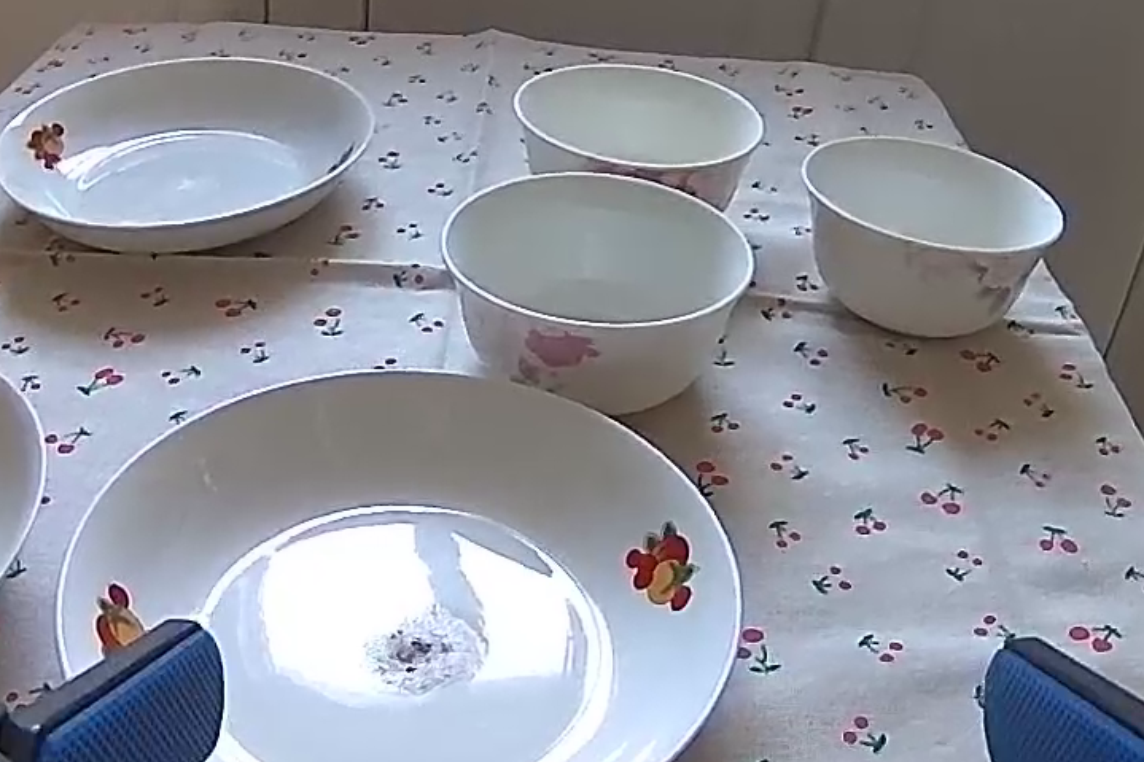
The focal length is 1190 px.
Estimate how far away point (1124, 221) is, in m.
1.081
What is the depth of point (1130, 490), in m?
0.409
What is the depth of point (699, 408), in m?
0.428
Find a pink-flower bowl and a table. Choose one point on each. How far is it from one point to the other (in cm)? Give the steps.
Pink-flower bowl: pixel (600, 285), depth ≈ 45.9 cm
Table: pixel (979, 485), depth ≈ 40.3 cm
Gap across the image ≈ 15.2 cm
Depth gap = 45.9 - 40.3 = 5.6 cm
Total distance = √(gap across the image² + depth gap²) = √(15.2² + 5.6²) = 16.2 cm
